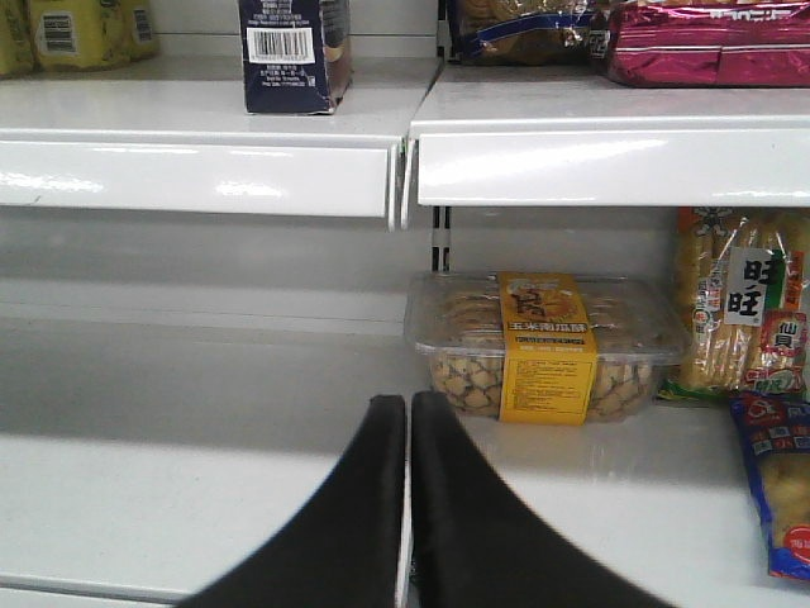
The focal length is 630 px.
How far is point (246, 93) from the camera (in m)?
0.31
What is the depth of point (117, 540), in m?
0.46
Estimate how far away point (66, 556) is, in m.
0.45
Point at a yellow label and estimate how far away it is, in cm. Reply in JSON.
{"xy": [544, 348], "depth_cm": 51.6}
